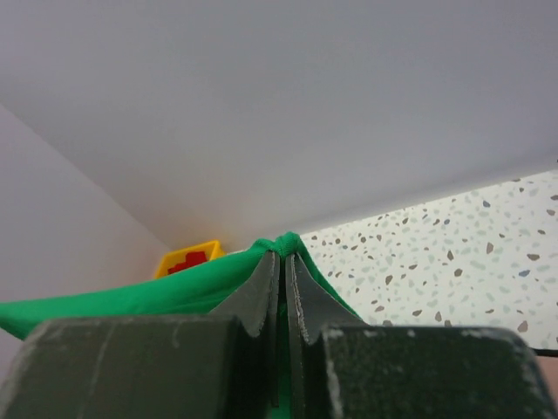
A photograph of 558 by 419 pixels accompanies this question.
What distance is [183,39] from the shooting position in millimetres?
657

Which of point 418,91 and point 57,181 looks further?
point 57,181

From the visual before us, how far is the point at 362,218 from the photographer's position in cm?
91.2

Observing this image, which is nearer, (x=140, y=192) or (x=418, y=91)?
(x=418, y=91)

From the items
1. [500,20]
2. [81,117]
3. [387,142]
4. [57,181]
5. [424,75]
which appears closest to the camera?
[500,20]

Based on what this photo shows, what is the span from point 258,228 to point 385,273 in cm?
42.5

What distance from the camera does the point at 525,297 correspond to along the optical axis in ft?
1.943

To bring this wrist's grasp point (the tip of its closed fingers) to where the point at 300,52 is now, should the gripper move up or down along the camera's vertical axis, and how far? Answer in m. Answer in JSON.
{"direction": "up", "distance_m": 0.325}

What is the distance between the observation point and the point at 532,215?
67.9cm

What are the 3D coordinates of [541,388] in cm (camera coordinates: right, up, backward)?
(2.3, -1.5, -3.0)

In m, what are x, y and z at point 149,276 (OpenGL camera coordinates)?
(-0.446, -0.200, -1.116)

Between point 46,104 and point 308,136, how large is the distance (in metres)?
0.631

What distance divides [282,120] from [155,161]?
374 mm

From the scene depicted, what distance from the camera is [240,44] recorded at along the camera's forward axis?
65.0 centimetres

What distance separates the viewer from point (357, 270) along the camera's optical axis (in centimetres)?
81.0

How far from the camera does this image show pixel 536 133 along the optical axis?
2.304ft

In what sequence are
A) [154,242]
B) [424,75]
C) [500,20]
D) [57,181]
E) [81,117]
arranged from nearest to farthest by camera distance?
[500,20] → [424,75] → [81,117] → [57,181] → [154,242]

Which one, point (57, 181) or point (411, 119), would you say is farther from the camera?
point (57, 181)

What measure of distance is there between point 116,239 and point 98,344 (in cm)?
112.2

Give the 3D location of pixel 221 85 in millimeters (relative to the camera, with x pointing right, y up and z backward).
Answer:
(-137, 272, -718)

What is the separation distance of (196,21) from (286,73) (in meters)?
0.191

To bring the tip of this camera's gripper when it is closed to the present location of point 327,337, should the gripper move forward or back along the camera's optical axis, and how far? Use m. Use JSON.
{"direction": "back", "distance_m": 0.115}

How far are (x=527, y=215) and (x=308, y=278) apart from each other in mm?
753

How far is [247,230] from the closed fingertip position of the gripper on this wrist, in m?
0.923

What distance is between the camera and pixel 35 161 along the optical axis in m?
0.875

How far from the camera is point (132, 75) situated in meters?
0.728

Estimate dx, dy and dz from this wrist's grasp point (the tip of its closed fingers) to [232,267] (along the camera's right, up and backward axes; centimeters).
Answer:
(-2.7, -1.0, -3.0)
